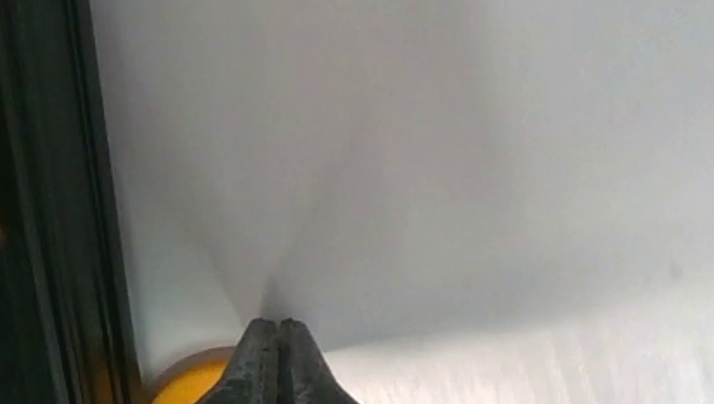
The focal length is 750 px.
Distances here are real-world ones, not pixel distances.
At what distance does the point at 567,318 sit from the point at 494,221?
24 mm

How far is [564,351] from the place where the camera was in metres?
0.15

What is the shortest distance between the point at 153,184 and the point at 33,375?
0.139 feet

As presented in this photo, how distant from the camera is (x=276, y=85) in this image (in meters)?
0.14

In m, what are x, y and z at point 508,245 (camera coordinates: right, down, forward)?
(0.028, 0.008, 0.141)

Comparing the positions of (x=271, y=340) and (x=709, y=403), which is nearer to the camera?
(x=271, y=340)

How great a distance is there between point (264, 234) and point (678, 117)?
0.08 m

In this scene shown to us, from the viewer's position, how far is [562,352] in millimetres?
146

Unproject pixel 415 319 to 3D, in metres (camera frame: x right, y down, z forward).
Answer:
(0.011, 0.023, 0.146)

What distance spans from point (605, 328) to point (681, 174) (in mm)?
31

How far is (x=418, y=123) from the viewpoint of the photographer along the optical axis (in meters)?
0.14

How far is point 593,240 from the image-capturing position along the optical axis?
0.457 feet

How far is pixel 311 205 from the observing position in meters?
0.14

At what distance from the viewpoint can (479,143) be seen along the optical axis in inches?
5.37

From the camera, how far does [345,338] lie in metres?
0.15

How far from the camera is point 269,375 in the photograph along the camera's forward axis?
108 mm

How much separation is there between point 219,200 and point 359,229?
28 millimetres

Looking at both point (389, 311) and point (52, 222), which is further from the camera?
point (389, 311)

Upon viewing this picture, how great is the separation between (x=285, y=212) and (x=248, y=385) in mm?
47

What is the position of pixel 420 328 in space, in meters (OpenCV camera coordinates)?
(0.012, 0.025, 0.147)
